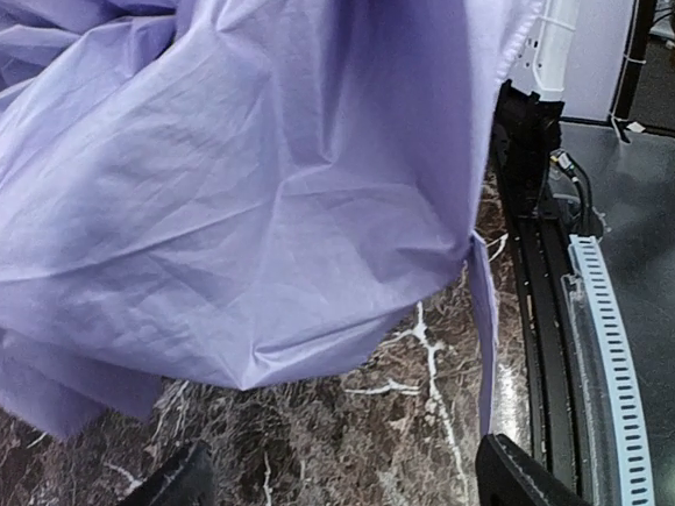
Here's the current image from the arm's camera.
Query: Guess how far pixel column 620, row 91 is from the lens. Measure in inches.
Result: Approximately 23 in.
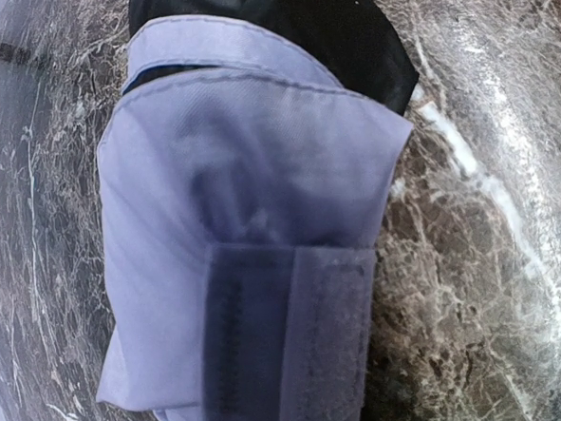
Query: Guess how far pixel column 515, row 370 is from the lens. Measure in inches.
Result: Approximately 3 in.
